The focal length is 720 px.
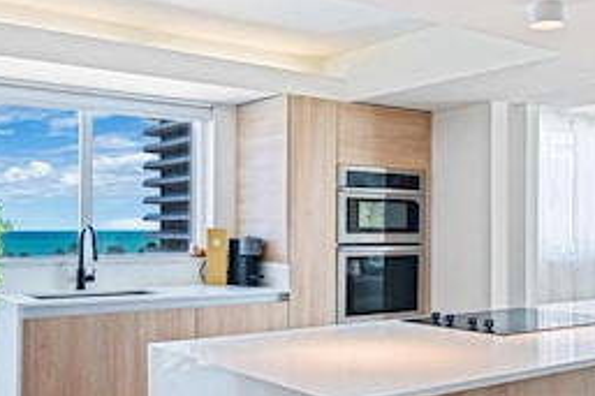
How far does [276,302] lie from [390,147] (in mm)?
1358

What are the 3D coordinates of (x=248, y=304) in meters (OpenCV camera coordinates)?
(-0.29, 0.65, 4.36)

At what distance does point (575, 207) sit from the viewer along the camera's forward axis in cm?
633

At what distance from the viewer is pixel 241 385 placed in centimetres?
195

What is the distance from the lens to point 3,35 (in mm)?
3610

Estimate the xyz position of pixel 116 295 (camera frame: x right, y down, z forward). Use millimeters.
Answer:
(-996, 545, 4013)

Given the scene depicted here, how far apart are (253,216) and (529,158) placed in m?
1.95

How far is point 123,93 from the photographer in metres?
4.59

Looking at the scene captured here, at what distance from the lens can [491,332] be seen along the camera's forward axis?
2.62m

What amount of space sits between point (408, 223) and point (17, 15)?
278 centimetres

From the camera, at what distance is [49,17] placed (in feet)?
13.0

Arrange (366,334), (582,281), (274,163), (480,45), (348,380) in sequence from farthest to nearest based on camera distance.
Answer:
(582,281), (274,163), (480,45), (366,334), (348,380)

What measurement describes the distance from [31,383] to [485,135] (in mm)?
3172

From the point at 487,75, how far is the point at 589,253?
3.06 metres

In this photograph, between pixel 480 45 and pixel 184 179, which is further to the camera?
pixel 184 179

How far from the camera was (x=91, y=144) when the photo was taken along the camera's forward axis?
4.57m

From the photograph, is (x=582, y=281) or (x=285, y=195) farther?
(x=582, y=281)

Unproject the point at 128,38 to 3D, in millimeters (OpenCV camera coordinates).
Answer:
(-953, -894, 4203)

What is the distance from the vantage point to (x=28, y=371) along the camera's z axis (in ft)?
11.9

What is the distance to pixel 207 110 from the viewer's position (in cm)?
494

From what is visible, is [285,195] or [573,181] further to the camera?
[573,181]

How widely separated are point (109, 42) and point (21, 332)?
1557 millimetres

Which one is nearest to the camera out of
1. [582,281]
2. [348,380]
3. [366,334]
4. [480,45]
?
[348,380]
